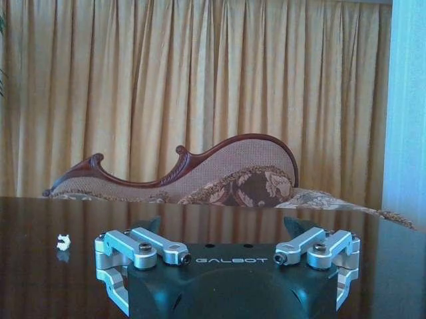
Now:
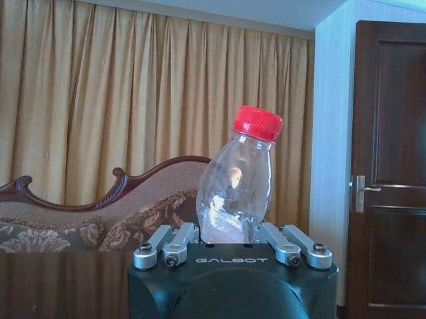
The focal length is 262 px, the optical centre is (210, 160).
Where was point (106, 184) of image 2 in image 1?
[167, 164]
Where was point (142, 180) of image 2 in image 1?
[205, 158]
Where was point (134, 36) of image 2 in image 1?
[191, 17]
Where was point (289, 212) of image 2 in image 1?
[355, 196]
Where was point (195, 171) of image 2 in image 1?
[258, 148]
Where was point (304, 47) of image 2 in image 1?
[375, 14]
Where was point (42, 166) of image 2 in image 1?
[110, 147]
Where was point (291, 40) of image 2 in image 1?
[359, 8]
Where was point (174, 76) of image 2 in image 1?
[232, 55]
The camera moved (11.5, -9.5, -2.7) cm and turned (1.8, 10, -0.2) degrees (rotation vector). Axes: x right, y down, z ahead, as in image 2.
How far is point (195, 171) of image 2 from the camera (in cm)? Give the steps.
Same point in image 1: (258, 148)
Lens distortion: small
Corrected for the turn = (258, 148) rotated by (-1.8, -10, 0.2) degrees = (212, 156)
Disparity in x = 212 - 195 = 17 px
Pixels from centre = 212 - 210 = 2 px
Depth = (focal length × move right - pixels from centre × move ahead) / disparity = (262 × 11.5 - 2 × (-2.7)) / 17 = (3013 - (-5.4)) / 17 = 3018.4 / 17 = 177.6 cm
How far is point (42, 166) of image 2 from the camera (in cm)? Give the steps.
Same point in image 1: (110, 147)
Lens distortion: small
Corrected for the turn = (110, 147) rotated by (-1.8, -10, 0.2) degrees = (53, 154)
Disparity in y = 154 - 166 = -12 px
Pixels from centre = 154 - 160 = -6 px
Depth = (focal length × move down - pixels from centre × move ahead) / disparity = (262 × (-9.5) - (-6) × (-2.7)) / (-12) = (-2489 - 16.2) / (-12) = -2505.2 / (-12) = 208.8 cm
